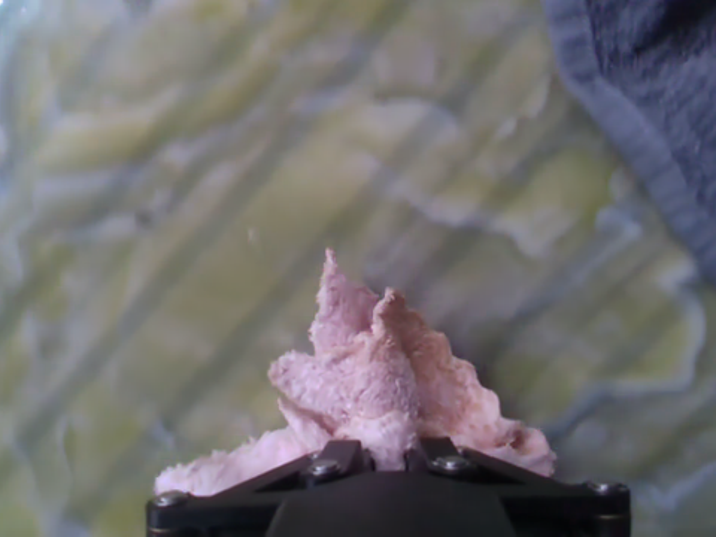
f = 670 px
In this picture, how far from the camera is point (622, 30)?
0.237 metres, roughly.
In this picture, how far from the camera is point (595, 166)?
0.256 metres, roughly.
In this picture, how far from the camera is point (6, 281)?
0.294 metres, roughly.
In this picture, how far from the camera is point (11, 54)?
0.283 metres, roughly.
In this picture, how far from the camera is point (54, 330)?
0.294 metres, roughly.
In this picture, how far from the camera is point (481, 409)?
0.207 metres, roughly.
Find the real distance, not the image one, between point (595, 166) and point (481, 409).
I'd say 0.111 metres.
